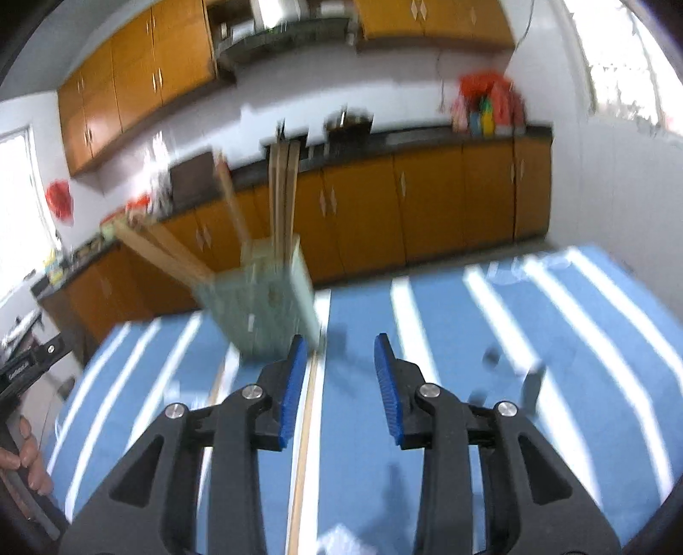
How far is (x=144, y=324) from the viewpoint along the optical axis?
0.499 metres

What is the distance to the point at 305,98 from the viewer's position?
150.9cm

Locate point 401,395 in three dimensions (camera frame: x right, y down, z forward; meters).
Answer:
(0.020, 0.039, 0.080)

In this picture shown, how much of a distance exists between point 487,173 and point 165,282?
2.188m

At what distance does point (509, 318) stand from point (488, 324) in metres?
0.036

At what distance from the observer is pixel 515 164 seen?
1.237 m

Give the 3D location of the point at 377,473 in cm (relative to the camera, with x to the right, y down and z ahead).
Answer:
(3.4, 18.0, 19.1)

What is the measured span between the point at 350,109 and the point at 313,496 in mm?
1962

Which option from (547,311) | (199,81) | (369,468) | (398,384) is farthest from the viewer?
(199,81)

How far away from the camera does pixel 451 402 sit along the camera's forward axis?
0.231 ft

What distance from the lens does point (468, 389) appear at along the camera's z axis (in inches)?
9.61

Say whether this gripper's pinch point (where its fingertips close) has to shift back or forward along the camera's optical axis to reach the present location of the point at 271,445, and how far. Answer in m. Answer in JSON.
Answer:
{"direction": "back", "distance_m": 0.064}

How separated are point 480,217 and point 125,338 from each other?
69.52 inches

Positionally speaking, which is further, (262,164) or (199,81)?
(262,164)

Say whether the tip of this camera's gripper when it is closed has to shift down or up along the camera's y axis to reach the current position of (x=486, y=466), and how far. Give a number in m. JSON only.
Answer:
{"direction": "down", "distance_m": 0.023}

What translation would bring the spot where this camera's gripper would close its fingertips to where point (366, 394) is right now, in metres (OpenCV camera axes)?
(0.028, 0.094, 0.144)

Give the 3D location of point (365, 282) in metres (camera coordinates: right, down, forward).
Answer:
(0.154, 0.027, 1.611)

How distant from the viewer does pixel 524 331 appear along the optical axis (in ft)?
0.937

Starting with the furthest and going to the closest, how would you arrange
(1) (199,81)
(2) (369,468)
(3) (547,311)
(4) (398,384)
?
(1) (199,81) > (3) (547,311) > (2) (369,468) > (4) (398,384)

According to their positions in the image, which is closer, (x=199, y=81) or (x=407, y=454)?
(x=407, y=454)

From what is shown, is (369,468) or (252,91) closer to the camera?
(369,468)

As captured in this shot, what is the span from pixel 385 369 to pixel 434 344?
9.72 inches

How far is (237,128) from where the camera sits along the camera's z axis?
5.165 ft

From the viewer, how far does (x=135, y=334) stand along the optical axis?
1.543ft

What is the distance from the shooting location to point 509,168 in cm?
125.5

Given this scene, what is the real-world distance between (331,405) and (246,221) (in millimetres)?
1299

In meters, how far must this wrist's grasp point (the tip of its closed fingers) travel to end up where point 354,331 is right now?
0.244
